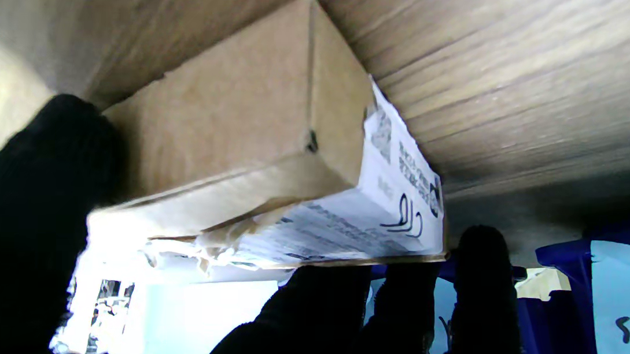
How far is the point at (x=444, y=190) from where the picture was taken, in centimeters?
Roughly 14.0 centimeters from the viewpoint.
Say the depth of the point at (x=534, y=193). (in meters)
It's 0.139 meters away.
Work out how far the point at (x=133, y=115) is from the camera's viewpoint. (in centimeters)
It's 7.8 centimeters away.
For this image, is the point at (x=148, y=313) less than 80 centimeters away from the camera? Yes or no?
no
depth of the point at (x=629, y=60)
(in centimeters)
6.7 centimeters or so.
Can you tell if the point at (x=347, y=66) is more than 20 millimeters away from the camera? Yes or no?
yes
